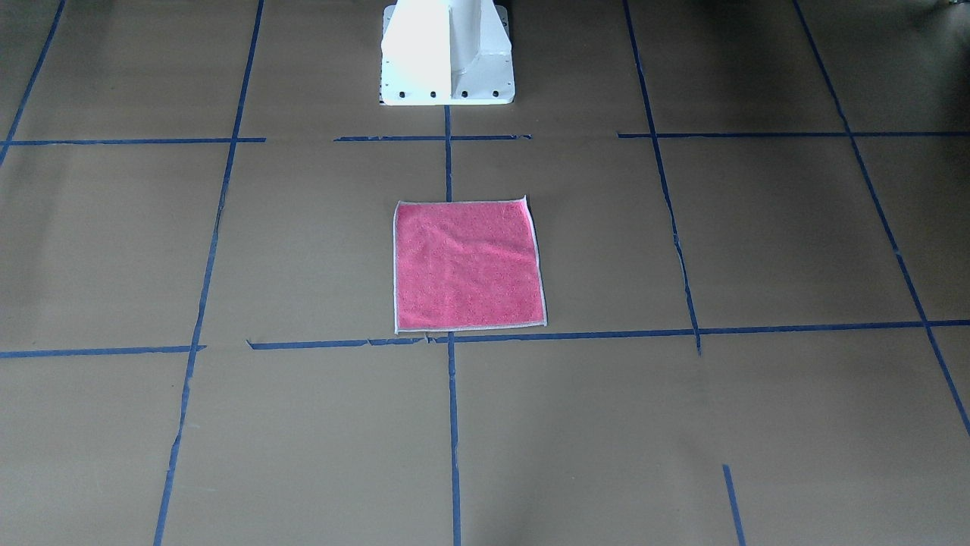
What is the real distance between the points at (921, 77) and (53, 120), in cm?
175.0
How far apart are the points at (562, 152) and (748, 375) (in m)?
0.51
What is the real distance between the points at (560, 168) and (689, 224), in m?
0.25
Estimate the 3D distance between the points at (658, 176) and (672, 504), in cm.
56.6
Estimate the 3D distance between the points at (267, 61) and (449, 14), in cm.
40.6
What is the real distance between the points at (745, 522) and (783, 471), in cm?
10.0
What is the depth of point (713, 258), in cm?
91.7
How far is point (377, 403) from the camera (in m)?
0.79
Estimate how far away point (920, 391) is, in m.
0.83
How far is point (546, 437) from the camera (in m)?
0.78
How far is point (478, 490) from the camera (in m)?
0.75
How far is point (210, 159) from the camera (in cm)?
95.7
